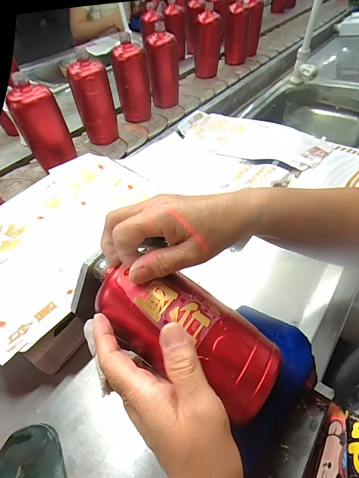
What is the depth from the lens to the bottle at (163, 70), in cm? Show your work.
Edges: (157, 21), (170, 107)
Real size across the view ≈ 24.4 cm
Apparent size = √((170 − 157)² + (107 − 21)²) = 87 px
Focal length ≈ 260 px
Distance = focal length × real size ÷ apparent size = 260 × 24.4 ÷ 87 = 72.9 cm
